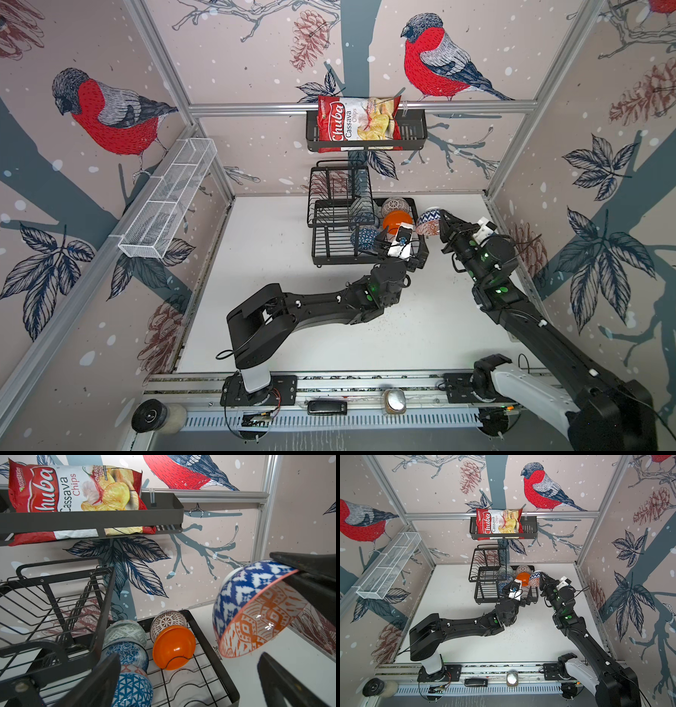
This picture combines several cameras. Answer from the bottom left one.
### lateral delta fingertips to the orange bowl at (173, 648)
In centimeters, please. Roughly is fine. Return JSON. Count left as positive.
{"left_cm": 4}

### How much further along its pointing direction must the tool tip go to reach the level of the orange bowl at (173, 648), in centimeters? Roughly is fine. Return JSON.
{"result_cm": 20}

